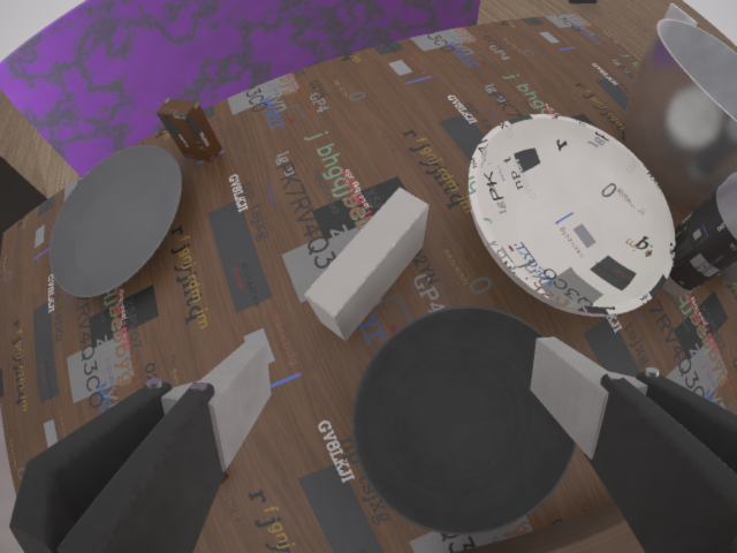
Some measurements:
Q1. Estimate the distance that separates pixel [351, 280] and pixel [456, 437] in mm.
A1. about 115 millimeters

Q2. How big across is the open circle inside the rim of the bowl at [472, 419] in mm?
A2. about 118 millimeters

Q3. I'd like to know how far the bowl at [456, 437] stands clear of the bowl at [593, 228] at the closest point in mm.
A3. about 23 millimeters

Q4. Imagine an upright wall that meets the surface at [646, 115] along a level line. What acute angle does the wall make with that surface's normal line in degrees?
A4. about 82 degrees

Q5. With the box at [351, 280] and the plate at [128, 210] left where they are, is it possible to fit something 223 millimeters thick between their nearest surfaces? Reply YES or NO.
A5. NO

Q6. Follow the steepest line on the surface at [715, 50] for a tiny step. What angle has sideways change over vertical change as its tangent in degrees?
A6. about 1 degree

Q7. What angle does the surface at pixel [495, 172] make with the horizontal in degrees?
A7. about 42 degrees

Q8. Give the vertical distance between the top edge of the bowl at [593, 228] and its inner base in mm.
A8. about 40 millimeters

